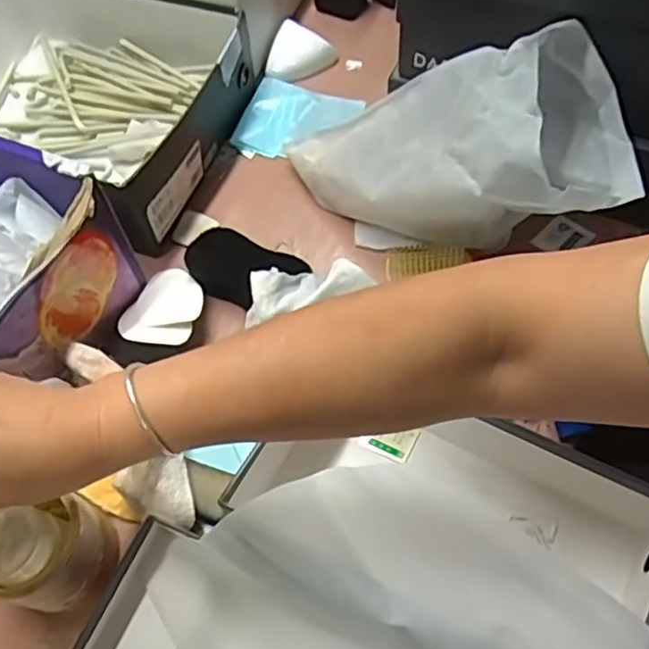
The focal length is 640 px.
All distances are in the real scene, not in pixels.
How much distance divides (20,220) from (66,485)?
1.070 feet

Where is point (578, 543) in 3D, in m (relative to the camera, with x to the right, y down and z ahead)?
(0.201, 0.174, 0.478)

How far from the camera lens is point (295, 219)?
67.2 cm

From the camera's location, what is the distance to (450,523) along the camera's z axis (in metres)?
0.44

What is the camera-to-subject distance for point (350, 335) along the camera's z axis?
31.6 cm

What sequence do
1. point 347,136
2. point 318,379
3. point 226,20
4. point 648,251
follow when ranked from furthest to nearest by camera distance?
point 226,20 → point 347,136 → point 318,379 → point 648,251

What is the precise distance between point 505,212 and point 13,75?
60.7 cm

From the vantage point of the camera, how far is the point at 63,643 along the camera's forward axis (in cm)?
47.5

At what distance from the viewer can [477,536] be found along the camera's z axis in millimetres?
430

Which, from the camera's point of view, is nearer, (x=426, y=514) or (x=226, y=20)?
(x=426, y=514)

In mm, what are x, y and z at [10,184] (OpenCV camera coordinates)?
(-261, -112, 558)

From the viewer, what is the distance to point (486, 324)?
30.1 centimetres

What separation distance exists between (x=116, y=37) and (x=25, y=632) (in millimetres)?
638

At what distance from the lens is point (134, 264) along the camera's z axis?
61.2cm

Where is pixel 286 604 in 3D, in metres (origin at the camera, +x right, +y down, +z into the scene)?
(-0.029, 0.211, 0.454)

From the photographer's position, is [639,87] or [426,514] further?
[639,87]

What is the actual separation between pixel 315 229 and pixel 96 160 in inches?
9.97

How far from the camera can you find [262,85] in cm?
76.6

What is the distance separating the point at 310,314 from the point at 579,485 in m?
0.30

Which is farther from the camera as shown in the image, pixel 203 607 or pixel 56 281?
pixel 56 281

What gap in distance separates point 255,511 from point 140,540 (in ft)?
0.36

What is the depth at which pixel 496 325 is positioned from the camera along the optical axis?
300 millimetres

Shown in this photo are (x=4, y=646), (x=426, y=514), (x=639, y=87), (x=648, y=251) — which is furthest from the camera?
(x=639, y=87)
